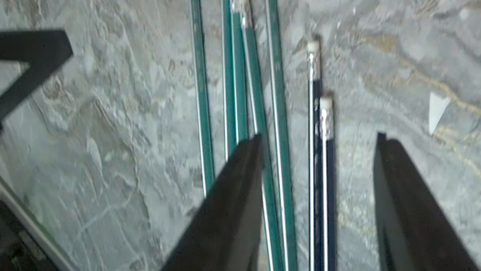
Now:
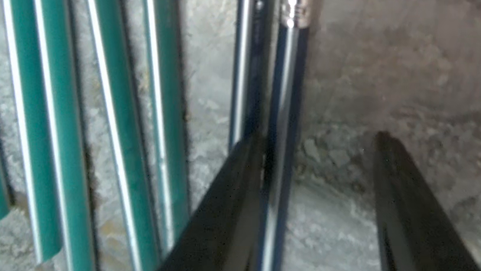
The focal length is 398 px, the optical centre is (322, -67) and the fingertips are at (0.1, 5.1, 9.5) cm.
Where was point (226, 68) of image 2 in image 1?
[306, 162]
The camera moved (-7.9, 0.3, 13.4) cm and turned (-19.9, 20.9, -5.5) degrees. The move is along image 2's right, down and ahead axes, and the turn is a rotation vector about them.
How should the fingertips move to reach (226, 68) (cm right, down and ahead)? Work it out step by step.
Match in image 1: (306, 162)
Lens distortion: small
Without the rotation = (306, 162) rotated by (19.9, -20.9, 5.5) degrees = (147, 5)
Parallax in x = 147 - 226 = -79 px
Pixels from centre = 147 - 322 = -175 px
Depth = (focal length × move right - pixels from centre × move ahead) / parallax = (398 × (-7.9) - (-175) × 13.4) / (-79) = (-3144.2 - (-2345)) / (-79) = -799.2 / (-79) = 10.1 cm
Right of the camera ≈ -2.4 cm
Down from the camera ≈ 3.2 cm
Offset = (right, down, depth) - fingertips = (-2.4, 3.2, 10.1) - (0.1, 5.1, 9.5) = (-2.5, -1.9, 0.6) cm
Would the fingertips close on that exact spot? maybe
